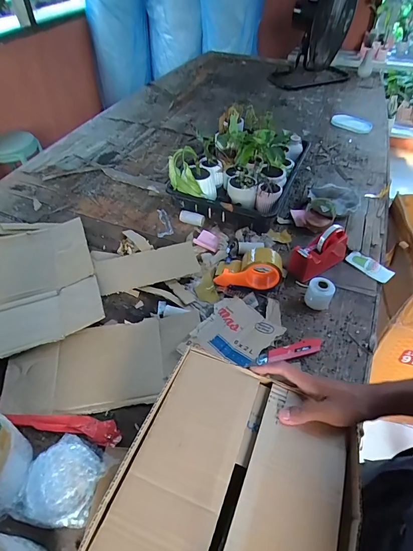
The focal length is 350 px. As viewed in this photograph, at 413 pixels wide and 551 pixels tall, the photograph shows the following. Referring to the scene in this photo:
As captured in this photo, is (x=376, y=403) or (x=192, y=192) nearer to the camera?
(x=376, y=403)

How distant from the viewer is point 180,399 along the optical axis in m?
0.470

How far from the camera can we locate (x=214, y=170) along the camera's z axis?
42.52 inches

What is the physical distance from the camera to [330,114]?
1.559m

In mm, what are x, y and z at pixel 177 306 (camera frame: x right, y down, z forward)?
(-67, 71, 796)

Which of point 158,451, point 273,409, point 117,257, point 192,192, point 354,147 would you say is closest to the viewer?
point 158,451

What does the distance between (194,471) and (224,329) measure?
352 mm

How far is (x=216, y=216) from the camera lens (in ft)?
3.350

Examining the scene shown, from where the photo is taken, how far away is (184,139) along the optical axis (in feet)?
4.523

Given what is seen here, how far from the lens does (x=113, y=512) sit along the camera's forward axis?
37.4 centimetres

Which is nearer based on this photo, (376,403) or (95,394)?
(376,403)

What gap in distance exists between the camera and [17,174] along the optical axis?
1.185 meters

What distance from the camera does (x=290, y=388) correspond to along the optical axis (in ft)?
1.582

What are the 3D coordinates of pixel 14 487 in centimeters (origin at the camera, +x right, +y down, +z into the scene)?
(-28.5, 31.5, 51.5)

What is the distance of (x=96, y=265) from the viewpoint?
34.25 inches

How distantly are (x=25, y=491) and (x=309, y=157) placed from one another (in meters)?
1.290

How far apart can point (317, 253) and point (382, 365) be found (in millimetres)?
493

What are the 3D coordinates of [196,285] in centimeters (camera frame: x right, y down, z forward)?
(-2.4, 2.4, 83.6)

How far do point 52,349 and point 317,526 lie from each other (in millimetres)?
563

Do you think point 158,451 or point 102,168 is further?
point 102,168

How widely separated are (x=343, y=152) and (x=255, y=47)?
1.440m

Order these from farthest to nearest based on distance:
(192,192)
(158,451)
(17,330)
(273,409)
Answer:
(192,192) > (17,330) > (273,409) > (158,451)

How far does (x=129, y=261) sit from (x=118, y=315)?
0.496 ft
